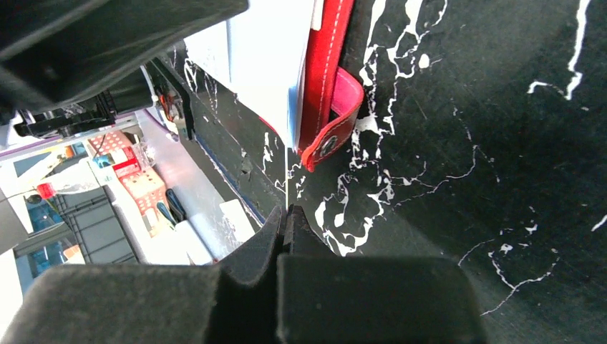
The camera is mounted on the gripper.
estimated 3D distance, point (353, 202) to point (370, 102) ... 6.1 centimeters.
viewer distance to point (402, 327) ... 2.9 centimeters.
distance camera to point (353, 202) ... 17.5 centimeters.
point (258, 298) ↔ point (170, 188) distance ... 71.7 centimeters.
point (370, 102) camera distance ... 13.5 centimeters.
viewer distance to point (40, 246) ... 233.1 centimeters.
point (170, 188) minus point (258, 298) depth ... 65.4 centimeters.
